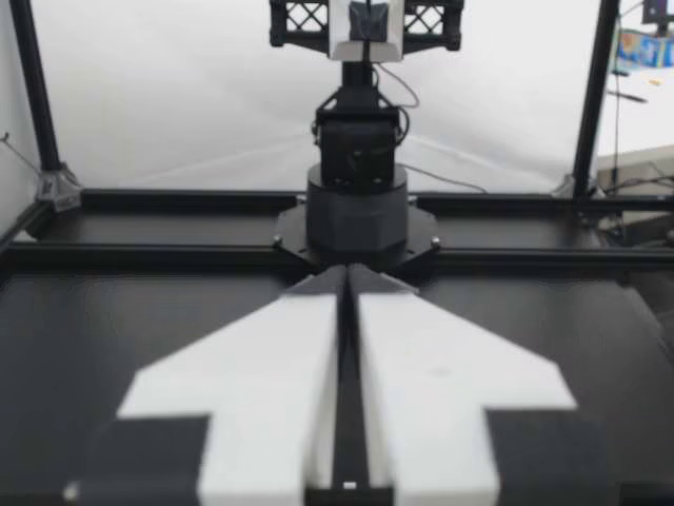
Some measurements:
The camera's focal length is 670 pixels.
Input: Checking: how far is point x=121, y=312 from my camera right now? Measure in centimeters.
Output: 67.7
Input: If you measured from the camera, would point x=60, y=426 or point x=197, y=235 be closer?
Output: point x=60, y=426
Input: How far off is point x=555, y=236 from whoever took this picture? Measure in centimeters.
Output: 83.4
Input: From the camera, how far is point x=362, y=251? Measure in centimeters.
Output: 70.5
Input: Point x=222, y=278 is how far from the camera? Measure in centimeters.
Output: 73.5
